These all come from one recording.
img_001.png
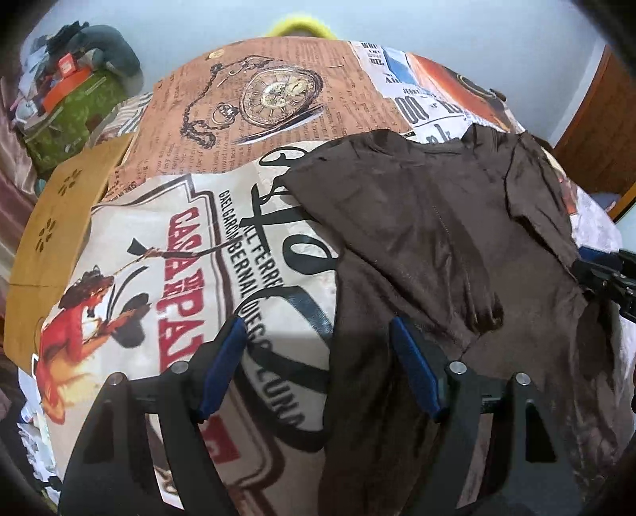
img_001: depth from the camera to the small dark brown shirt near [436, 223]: 5.2 inches
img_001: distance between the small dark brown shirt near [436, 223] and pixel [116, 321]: 9.3 inches
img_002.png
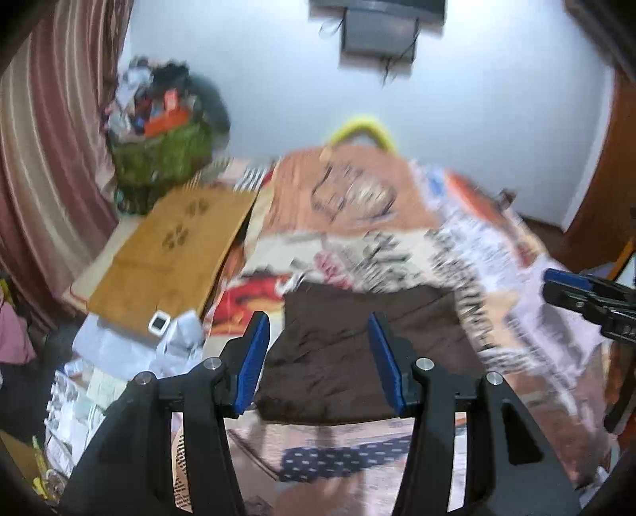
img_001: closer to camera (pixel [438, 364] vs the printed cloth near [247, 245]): Pixel [438, 364]
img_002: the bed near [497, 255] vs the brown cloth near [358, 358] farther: The bed
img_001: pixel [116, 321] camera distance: 5.2 inches
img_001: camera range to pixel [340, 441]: 3.5 inches
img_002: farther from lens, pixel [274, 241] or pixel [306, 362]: Pixel [274, 241]
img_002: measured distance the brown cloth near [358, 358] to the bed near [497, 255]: 14.5 inches
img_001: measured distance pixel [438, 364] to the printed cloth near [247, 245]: 6.0 inches
